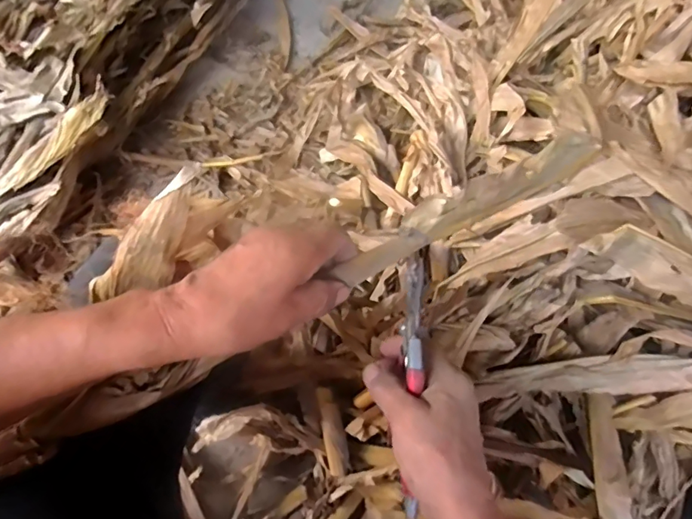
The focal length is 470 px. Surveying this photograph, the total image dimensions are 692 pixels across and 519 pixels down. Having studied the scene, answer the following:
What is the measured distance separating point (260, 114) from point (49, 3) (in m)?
0.51

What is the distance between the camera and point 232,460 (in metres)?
0.80

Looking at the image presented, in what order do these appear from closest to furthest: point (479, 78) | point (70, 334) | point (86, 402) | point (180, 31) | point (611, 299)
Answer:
1. point (70, 334)
2. point (86, 402)
3. point (611, 299)
4. point (479, 78)
5. point (180, 31)

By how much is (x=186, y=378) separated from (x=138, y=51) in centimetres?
104.1

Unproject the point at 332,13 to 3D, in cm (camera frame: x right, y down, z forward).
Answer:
(-3.6, -65.5, 125.0)

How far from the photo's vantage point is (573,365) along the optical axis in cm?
66.4

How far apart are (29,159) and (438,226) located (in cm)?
74.8

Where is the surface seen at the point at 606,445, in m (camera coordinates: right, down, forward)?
(0.372, 0.265, 0.671)

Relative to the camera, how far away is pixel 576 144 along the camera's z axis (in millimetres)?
424

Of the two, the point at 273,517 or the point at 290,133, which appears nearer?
the point at 273,517

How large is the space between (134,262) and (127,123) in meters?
0.83

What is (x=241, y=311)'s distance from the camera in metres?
0.30

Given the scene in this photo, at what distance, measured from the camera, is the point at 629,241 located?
55.7 centimetres

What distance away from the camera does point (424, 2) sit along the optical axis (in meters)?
1.20

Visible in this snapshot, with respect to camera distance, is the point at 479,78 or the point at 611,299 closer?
the point at 611,299

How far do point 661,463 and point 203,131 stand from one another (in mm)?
1045

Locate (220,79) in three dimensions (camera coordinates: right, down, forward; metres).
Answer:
(-0.312, -0.445, 1.164)

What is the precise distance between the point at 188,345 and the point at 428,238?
0.20 m

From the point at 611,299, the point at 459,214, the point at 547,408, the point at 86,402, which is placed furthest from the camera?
the point at 547,408

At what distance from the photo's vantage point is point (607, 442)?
0.67 m

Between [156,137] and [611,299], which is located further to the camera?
[156,137]

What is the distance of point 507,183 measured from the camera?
1.285ft

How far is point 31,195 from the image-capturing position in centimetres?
79.9
